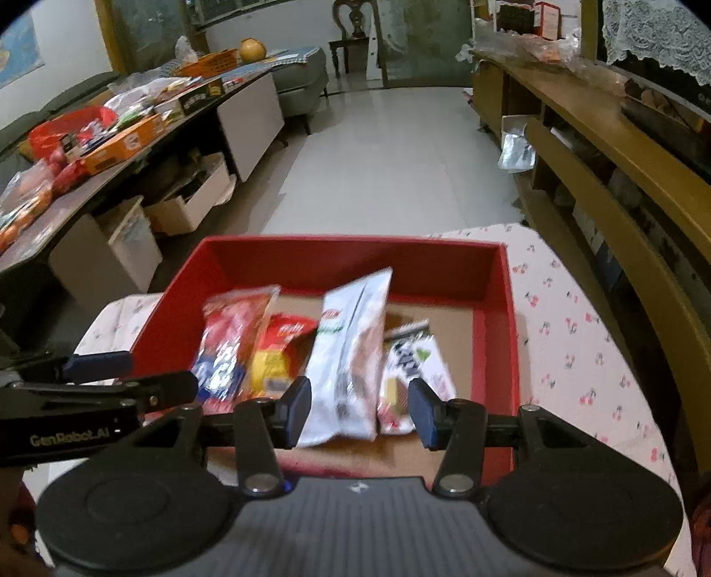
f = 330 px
What distance separates point (312, 120) from the camera (m)? Return JSON. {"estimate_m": 1.613}
What distance separates the red box @ (356, 262) from the camera (m)? Return JSON. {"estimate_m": 0.286}
What distance separates point (348, 81) from the camera (m)? Return JSON. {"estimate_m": 2.337}
What distance separates point (333, 33) from the camera (m)? Return JSON. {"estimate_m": 2.496}
What distance separates point (459, 211) from the camera (m)? Return JSON. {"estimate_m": 0.868}
